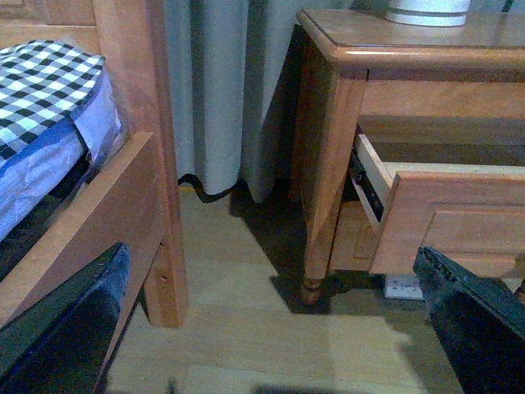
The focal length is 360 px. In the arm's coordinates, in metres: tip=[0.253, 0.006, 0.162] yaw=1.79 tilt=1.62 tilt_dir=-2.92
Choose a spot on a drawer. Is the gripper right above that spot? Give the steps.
Drawer: at (451, 197)
Where the gripper would land: below the picture
Offset right in the picture ≈ 0.188 m
Offset up in the picture ≈ 0.200 m
Picture right, in the arm's axes = (cos(yaw), sin(yaw)) = (cos(1.79), sin(1.79)) = (-0.217, 0.976)
Picture up, in the arm's axes = (-sin(yaw), cos(yaw)) = (-0.976, -0.217)
Move = offset right × picture right + offset up × picture up = 0.188 × (-0.217, 0.976) + 0.200 × (-0.976, -0.217) = (-0.236, 0.140) m
Goal = tip + move = (0.253, 0.006) + (-0.236, 0.140) = (0.017, 0.146) m
Distance to move = √((-0.236)² + 0.140²) = 0.274 m
Lined up (within 0.02 m)? 0.274 ≥ 0.02, so no
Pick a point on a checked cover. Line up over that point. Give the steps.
Checked cover: at (11, 92)
Where the gripper would land: below the picture
Offset right in the picture ≈ -0.192 m
Offset up in the picture ≈ 0.210 m
Picture right, in the arm's axes = (cos(yaw), sin(yaw)) = (cos(1.79), sin(1.79)) = (-0.217, 0.976)
Picture up, in the arm's axes = (-sin(yaw), cos(yaw)) = (-0.976, -0.217)
Move = offset right × picture right + offset up × picture up = -0.192 × (-0.217, 0.976) + 0.210 × (-0.976, -0.217) = (-0.163, -0.233) m
Goal = tip + move = (0.253, 0.006) + (-0.163, -0.233) = (0.090, -0.227) m
Distance to move = √((-0.163)² + (-0.233)²) = 0.284 m
Lined up to begin with (within 0.02 m)? 0.284 ≥ 0.02, so no
